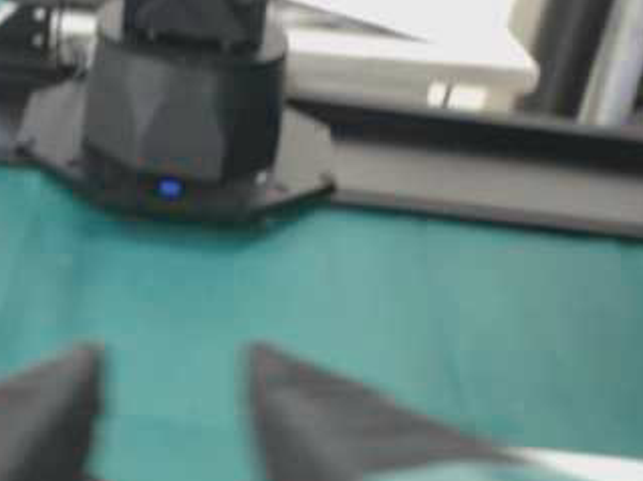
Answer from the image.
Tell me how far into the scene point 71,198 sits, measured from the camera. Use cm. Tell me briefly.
80.4 cm, roughly.
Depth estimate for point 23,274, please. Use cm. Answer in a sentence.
Point 23,274 sits about 70.9 cm away.
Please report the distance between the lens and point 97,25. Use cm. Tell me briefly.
Estimated at 83.5 cm.
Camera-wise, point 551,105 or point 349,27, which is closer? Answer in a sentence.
Point 349,27 is nearer.
